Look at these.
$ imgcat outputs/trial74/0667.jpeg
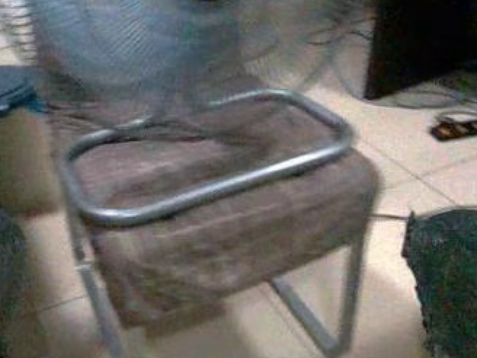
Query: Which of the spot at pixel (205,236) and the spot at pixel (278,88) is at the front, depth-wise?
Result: Pretty sure it's the spot at pixel (205,236).
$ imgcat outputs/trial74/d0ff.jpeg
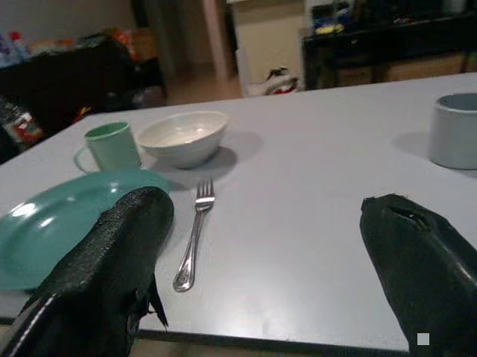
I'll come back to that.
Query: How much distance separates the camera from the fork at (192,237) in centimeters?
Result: 36.4 cm or so.
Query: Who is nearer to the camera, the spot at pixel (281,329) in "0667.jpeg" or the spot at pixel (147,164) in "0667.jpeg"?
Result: That's the spot at pixel (147,164) in "0667.jpeg".
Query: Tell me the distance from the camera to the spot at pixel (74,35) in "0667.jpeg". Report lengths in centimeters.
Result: About 65.0 cm from the camera.
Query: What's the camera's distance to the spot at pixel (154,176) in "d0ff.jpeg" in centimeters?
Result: I'd say 44.5 cm.
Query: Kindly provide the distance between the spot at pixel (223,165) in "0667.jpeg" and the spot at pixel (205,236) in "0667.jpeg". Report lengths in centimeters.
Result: My estimate is 12.0 cm.
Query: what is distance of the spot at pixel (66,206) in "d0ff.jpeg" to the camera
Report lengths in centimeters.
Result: It's roughly 44.9 cm from the lens.
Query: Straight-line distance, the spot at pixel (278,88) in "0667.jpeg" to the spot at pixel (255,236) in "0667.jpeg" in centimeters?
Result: It comes to 28.2 cm.
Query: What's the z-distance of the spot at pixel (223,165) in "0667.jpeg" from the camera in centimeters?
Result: That's 79.1 cm.
